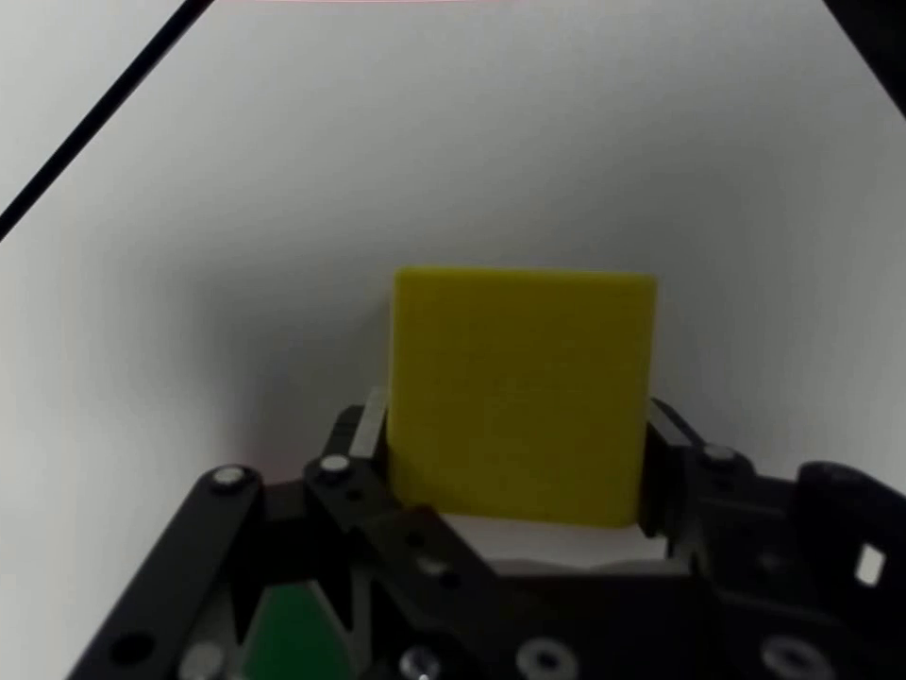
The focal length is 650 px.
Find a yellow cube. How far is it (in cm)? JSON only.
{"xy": [521, 398], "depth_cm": 13.6}
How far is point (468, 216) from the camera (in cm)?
22.9
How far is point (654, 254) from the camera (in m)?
0.223
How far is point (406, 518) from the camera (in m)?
0.100
